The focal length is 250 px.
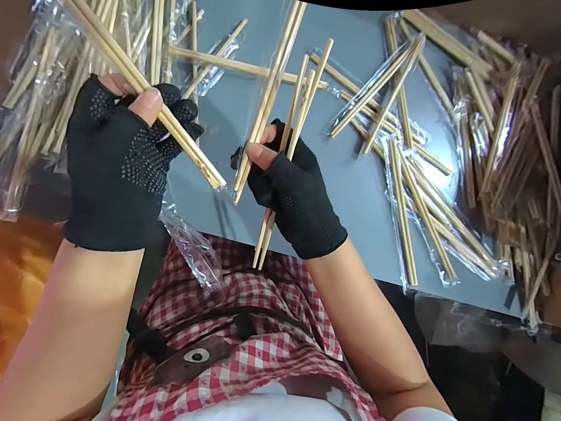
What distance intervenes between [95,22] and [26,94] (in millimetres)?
211

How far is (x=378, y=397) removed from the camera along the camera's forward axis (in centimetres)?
27.5

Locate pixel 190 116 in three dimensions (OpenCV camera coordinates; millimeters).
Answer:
(-80, -83, 219)

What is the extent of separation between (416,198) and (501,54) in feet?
1.069

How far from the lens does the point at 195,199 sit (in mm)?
384

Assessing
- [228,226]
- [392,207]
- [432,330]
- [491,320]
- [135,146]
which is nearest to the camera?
[135,146]

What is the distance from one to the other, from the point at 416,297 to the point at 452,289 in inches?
21.19

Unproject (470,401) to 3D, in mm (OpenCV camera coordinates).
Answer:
(711, 714, 944)

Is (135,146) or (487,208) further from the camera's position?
(487,208)

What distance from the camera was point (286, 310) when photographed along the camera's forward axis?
1.405ft

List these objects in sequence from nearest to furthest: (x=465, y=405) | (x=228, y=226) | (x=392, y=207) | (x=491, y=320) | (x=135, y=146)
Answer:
(x=135, y=146), (x=228, y=226), (x=392, y=207), (x=491, y=320), (x=465, y=405)

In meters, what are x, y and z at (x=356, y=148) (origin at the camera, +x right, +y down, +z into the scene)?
(0.127, -0.102, 0.413)

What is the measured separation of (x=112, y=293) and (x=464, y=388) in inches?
50.89

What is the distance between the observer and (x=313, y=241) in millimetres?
258

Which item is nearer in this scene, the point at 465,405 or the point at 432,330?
the point at 432,330

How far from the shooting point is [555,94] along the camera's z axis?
44.2 cm

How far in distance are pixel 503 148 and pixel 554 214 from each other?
14.4 centimetres

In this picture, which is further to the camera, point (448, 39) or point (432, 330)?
point (432, 330)

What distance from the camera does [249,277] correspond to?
44.1 cm

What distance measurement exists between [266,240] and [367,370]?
0.188 m

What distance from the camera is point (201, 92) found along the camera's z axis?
36.4 cm

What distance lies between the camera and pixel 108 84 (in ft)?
0.688

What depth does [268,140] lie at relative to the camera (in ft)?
0.859
